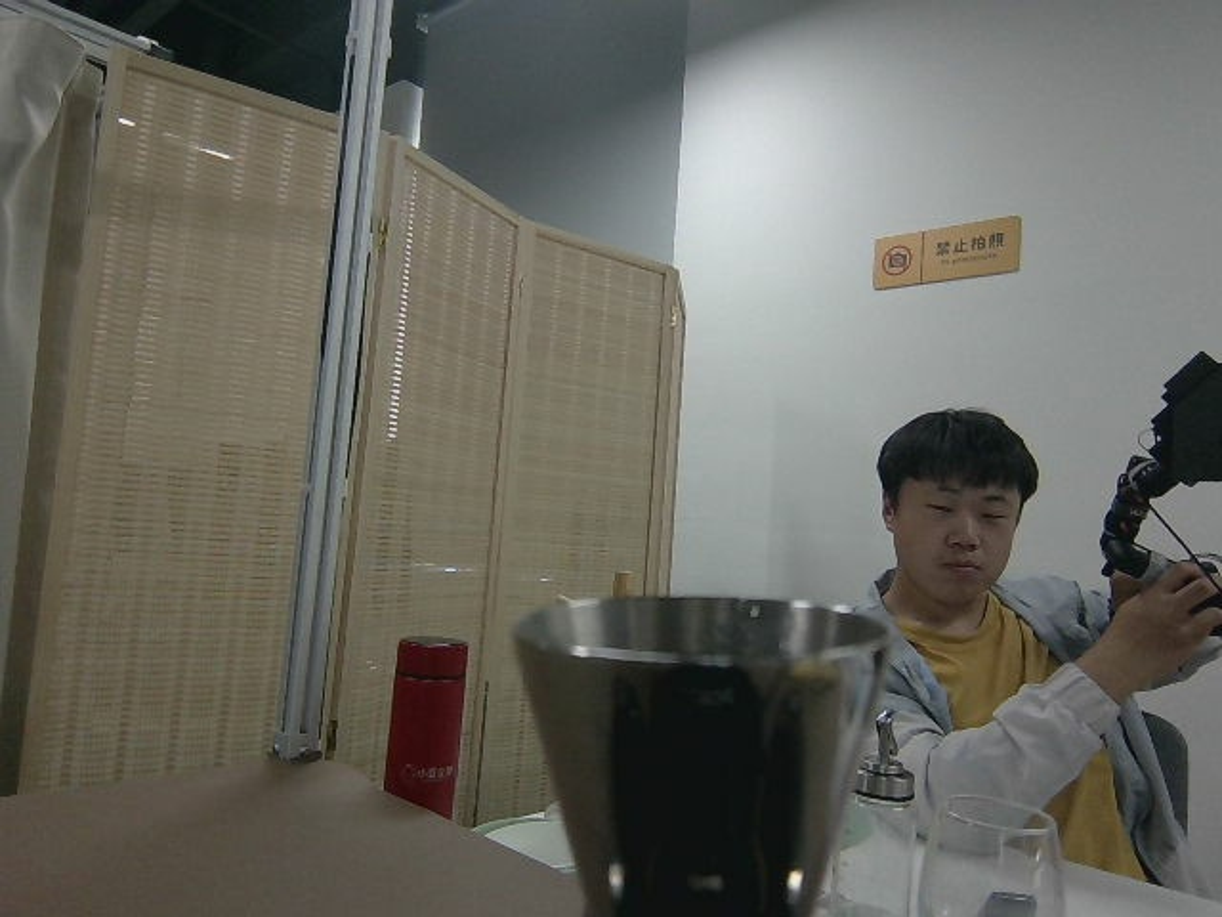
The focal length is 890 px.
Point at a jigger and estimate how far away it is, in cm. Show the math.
Position in the image: (638, 725)
Edge pixels: (547, 757), (856, 757)
Size in the image = 856 − 547 = 309 px
True size ≈ 8.5 cm
Distance = focal length × true size ÷ size in the image = 890 × 8.5 ÷ 309 = 24.5 cm
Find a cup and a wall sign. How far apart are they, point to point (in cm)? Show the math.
Cup: at (990, 864), depth ≈ 46.7 cm
Wall sign: at (969, 249), depth ≈ 237.7 cm
Offset in the image plane ≈ 109.0 cm
Depth offset = 237.7 − 46.7 = 191.0 cm
Total distance = √(offset in the image plane² + depth offset²) = √(109.0² + 191.0²) = 219.9 cm
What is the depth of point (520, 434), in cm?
174.9
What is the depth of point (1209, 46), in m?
2.060
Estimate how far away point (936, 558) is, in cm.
116.0
